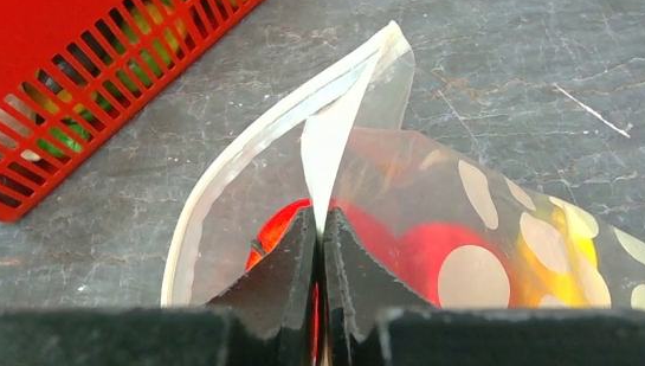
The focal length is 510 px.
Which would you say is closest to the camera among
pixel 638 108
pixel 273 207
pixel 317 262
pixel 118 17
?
pixel 317 262

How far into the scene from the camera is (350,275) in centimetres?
9.4

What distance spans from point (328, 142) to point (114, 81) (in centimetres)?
36.8

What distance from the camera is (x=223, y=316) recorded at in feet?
0.113

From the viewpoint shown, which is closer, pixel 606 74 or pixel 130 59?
pixel 606 74

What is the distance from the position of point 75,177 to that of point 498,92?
392 mm

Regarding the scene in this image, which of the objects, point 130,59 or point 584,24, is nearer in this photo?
point 584,24

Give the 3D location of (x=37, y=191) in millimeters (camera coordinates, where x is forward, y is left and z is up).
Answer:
(465, 259, -7)

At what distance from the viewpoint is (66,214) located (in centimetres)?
46.6

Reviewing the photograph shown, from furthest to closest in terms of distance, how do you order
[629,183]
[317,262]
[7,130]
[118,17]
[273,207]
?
[118,17] → [7,130] → [629,183] → [273,207] → [317,262]

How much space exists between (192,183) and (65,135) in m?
0.128

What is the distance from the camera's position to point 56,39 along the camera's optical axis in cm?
39.9

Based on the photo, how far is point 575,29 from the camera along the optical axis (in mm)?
414

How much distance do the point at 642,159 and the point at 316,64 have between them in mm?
275

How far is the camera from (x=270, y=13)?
53.3 centimetres

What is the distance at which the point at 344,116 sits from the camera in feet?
0.550

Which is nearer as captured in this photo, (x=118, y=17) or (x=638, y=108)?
(x=638, y=108)

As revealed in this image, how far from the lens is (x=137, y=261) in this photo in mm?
417

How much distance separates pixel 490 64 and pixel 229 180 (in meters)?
0.277

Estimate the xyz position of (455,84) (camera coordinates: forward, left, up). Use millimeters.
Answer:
(419, -110, 81)

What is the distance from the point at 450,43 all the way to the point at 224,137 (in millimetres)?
217

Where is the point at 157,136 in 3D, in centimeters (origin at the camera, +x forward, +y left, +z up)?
(48.5, 15.6, 4.4)

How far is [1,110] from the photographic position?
15.99 inches
